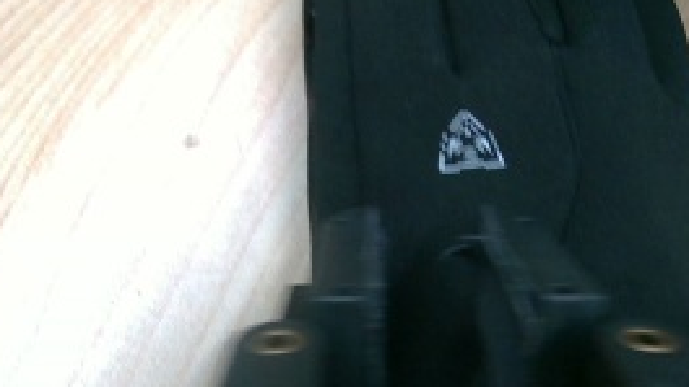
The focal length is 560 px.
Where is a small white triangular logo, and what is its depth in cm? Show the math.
Position in the image: (471, 146)
Opposite edges: (441, 142), (496, 138)
Apparent size = sqrt((496 - 441)^2 + (142 - 138)^2) = 55 px
Actual size: about 1.3 cm
Depth = focal length * actual size / apparent size = 560 * 1.3 / 55 = 13.2 cm
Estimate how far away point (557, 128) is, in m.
0.13
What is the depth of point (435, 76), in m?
0.14
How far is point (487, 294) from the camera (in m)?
0.09
